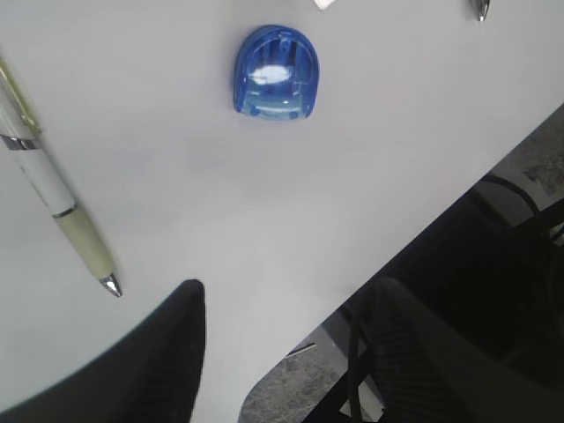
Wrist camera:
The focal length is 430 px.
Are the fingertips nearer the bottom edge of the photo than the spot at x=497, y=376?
No.
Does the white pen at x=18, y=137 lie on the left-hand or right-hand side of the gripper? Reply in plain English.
Horizontally, the white pen at x=18, y=137 is offset from the gripper to the left.
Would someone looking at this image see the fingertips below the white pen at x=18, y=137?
Yes.
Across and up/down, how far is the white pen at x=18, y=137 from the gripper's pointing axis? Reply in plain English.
To line the gripper up with the white pen at x=18, y=137 in its own frame, it should move 112 mm left and 31 mm up.
